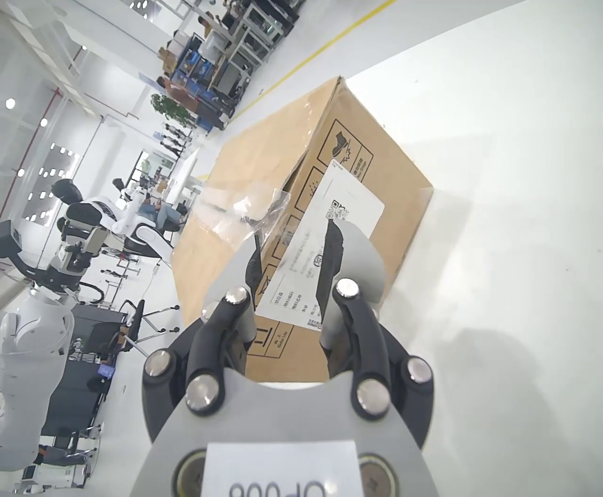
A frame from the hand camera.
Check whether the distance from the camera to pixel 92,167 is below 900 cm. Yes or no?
yes
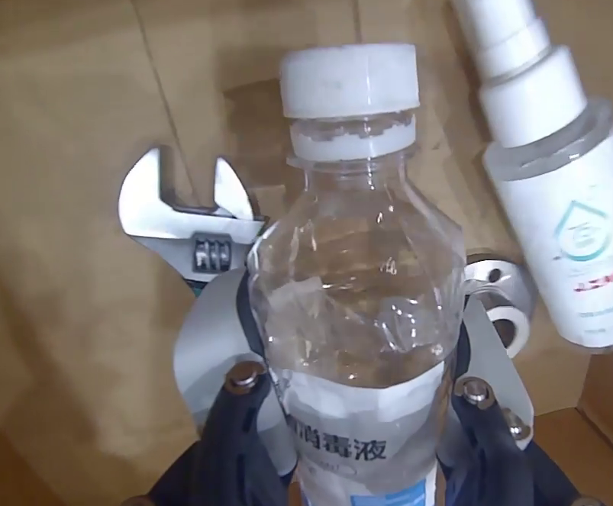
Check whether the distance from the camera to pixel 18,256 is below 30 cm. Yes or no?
yes
